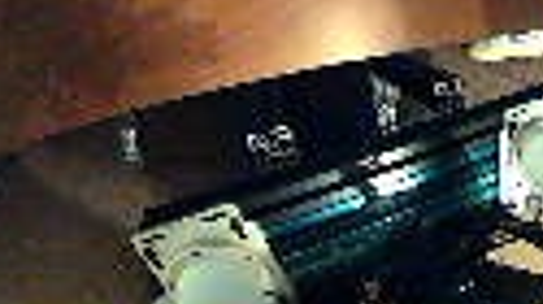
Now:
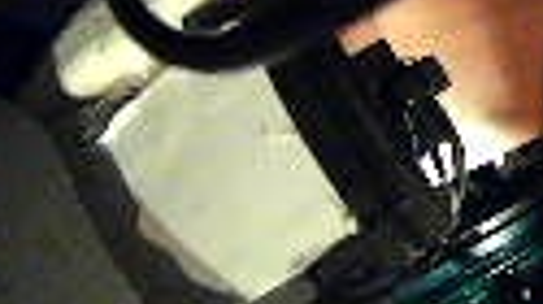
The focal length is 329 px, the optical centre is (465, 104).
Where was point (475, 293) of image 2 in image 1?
[375, 238]
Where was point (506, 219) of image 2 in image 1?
[408, 155]
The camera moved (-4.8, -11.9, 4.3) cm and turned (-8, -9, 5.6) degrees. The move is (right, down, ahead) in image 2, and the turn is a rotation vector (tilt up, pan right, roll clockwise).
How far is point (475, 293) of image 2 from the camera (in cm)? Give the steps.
Same point in image 1: (375, 238)
Lens distortion: too large to triangulate
Estimated depth ≈ 38.2 cm
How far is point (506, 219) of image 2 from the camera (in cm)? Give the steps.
Same point in image 1: (408, 155)
Lens distortion: small
With the camera's turn undone = (408, 155) rotated by (8, 9, -5.6) degrees = (463, 111)
Parallax in y = 111 - 219 = -108 px
Pixels from centre = 111 - 104 = 7 px
Depth = (focal length * move down - pixels from centre * move ahead) / parallax = (329 * (-11.9) - 7 * 4.3) / (-108) = (-3915.1 - 30.1) / (-108) = -3945.2 / (-108) = 36.5 cm
